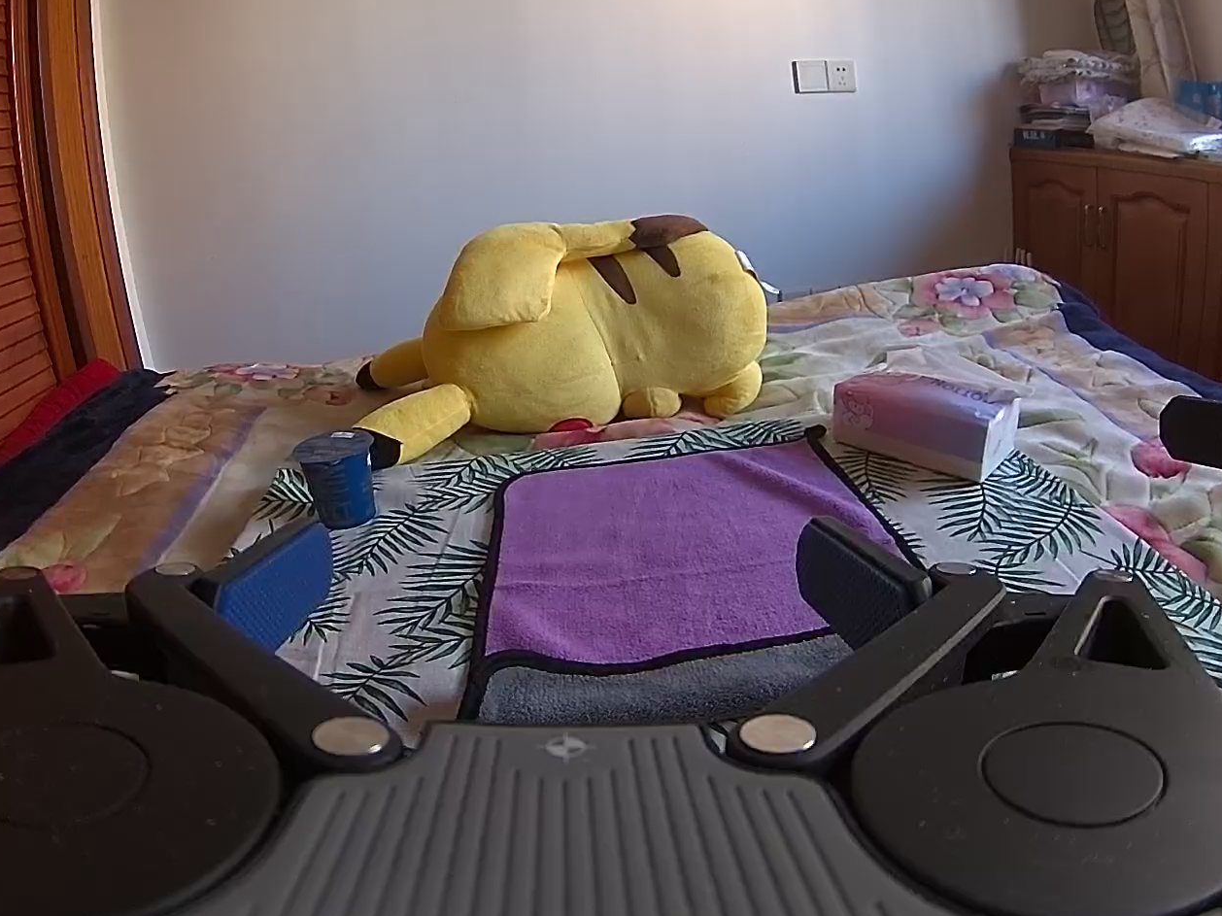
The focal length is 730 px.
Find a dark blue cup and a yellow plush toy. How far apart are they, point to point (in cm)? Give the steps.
Dark blue cup: at (340, 486), depth ~ 55.4 cm
Yellow plush toy: at (602, 325), depth ~ 77.7 cm
Gap across the image ~ 25.8 cm
Depth gap = 77.7 - 55.4 = 22.3 cm
Distance = sqrt(gap across the image**2 + depth gap**2) = sqrt(25.8**2 + 22.3**2) = 34.1 cm
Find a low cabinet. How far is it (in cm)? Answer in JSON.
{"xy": [1175, 257], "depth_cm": 113.4}
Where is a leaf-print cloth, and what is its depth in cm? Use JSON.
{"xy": [418, 559], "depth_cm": 51.3}
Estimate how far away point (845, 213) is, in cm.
177.8
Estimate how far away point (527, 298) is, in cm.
73.7
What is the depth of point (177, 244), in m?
1.737
